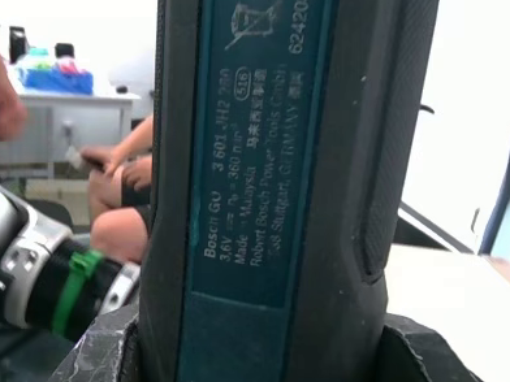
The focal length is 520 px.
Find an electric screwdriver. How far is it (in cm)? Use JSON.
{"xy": [294, 55], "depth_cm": 5.8}
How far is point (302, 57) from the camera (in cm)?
5.8
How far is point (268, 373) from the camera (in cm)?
6.9
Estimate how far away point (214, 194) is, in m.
0.06
